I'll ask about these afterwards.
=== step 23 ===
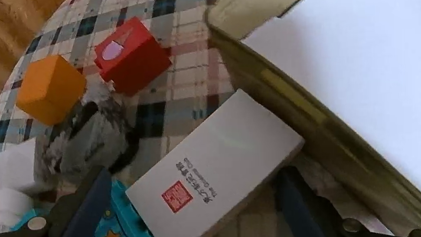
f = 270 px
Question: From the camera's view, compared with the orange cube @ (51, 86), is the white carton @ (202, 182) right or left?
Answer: right

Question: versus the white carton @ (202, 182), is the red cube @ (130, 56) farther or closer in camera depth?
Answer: farther

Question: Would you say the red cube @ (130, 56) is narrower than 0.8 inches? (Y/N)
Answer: N.

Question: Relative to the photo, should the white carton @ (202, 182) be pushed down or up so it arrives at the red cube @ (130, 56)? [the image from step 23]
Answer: up

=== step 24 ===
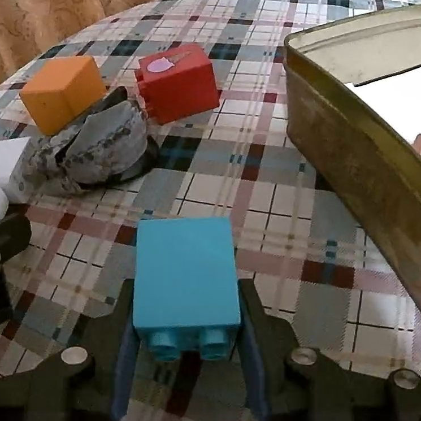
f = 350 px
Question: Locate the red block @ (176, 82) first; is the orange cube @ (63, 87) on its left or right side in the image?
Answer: left

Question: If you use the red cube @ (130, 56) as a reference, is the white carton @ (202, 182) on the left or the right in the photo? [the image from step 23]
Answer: right

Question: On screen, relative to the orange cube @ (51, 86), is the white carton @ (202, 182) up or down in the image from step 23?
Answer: down

